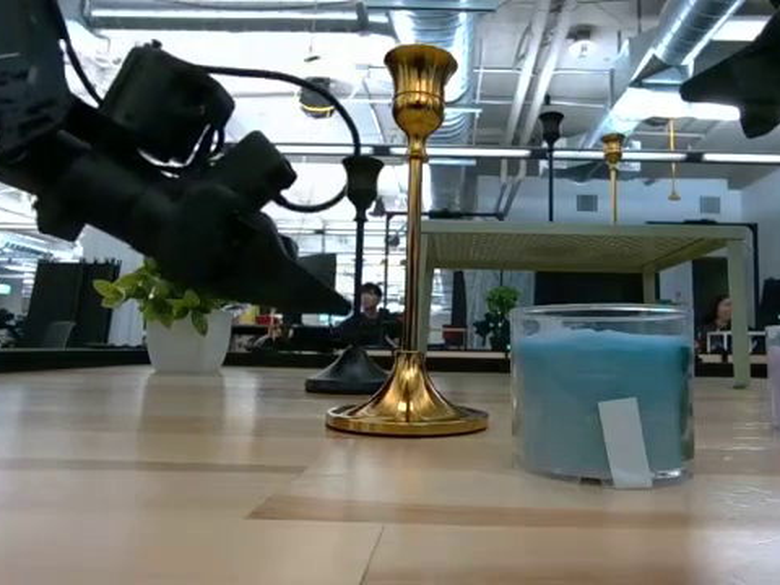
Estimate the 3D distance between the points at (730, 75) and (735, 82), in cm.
0.6
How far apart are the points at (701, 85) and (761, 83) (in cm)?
3.9
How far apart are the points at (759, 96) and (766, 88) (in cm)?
1.2
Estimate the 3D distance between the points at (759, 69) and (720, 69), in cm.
2.6
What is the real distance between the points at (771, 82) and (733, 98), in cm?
2.9
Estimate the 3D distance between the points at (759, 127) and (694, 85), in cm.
9.9
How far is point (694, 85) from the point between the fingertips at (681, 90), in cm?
1.0
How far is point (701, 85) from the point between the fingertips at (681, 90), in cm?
1.4
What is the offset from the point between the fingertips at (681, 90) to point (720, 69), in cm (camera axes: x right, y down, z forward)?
2.2, -1.0, -1.5
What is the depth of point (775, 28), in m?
0.370
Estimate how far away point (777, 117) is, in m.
0.441
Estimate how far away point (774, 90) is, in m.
0.374
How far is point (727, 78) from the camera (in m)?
0.386
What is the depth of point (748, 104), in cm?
40.2
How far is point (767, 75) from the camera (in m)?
0.375
